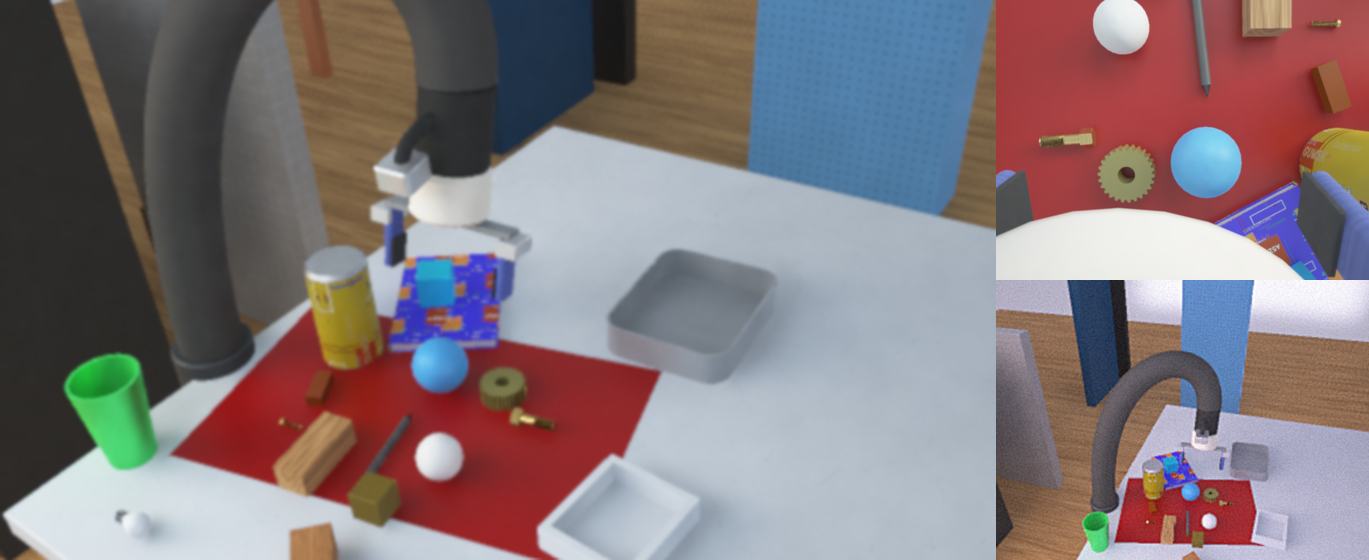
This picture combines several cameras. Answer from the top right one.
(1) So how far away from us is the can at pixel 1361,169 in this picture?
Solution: Around 18.4 cm
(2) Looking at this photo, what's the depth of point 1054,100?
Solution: Around 26.0 cm
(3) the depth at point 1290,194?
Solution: Around 26.5 cm
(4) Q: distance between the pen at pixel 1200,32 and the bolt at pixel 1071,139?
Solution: Around 14.1 cm
